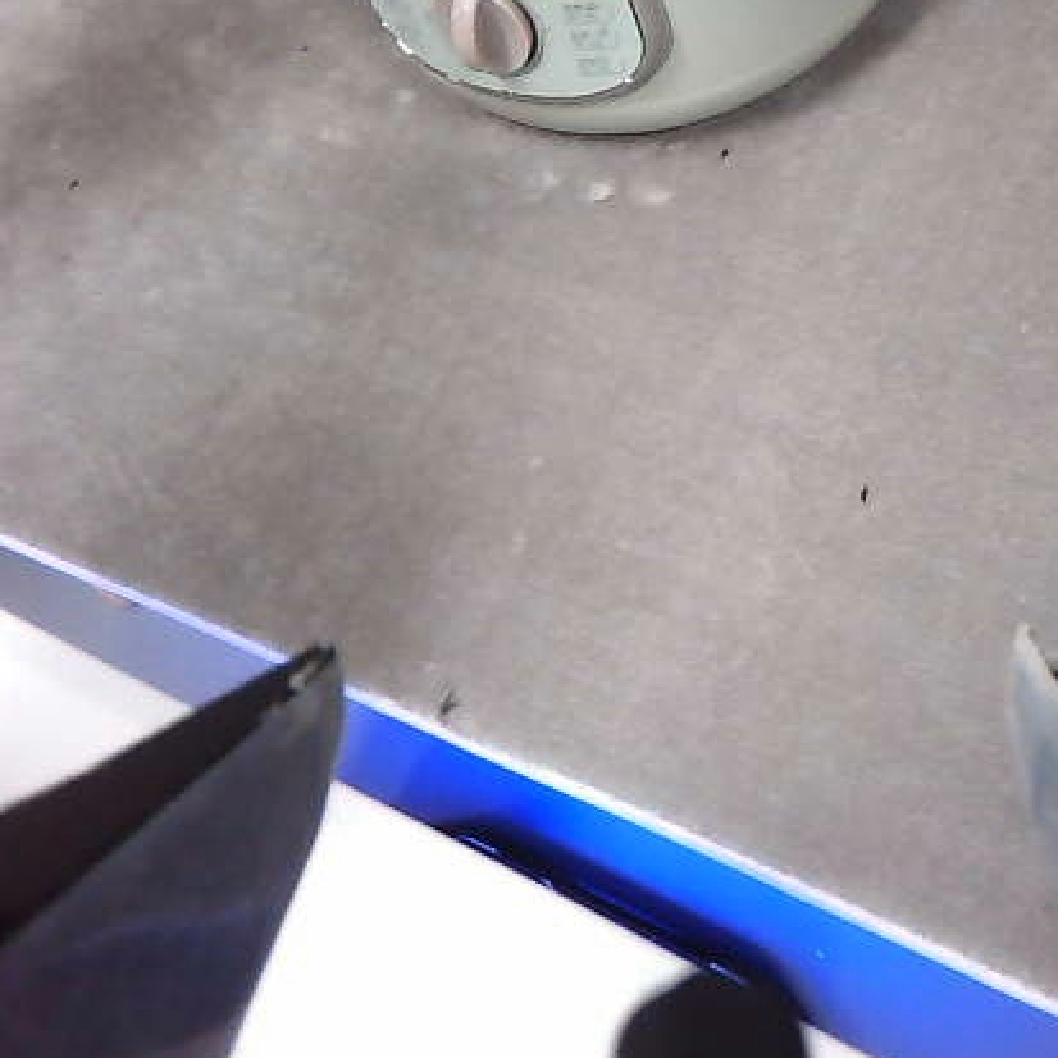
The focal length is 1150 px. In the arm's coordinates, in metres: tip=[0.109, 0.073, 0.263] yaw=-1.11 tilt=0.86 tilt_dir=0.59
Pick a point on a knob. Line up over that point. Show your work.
Knob: pixel (485, 21)
Going straight down, the gripper lands at: (814, 944)
Offset right in the picture: about -0.097 m
Offset up in the picture: about 0.290 m
Picture right, in the arm's axes = (cos(yaw), sin(yaw)) = (cos(-1.11), sin(-1.11)) = (0.445, -0.896)
Picture up, in the arm's axes = (-sin(yaw), cos(yaw)) = (0.896, 0.445)
Move = offset right * picture right + offset up * picture up = -0.097 * (0.445, -0.896) + 0.290 * (0.896, 0.445) = (0.217, 0.216) m
Target = tip + move = (0.109, 0.073) + (0.217, 0.216) = (0.326, 0.289) m
Distance to move = sqrt(0.217^2 + 0.216^2) = 0.306 m
Lined up before the move (within 0.02 m)? 0.306 >= 0.02, so no
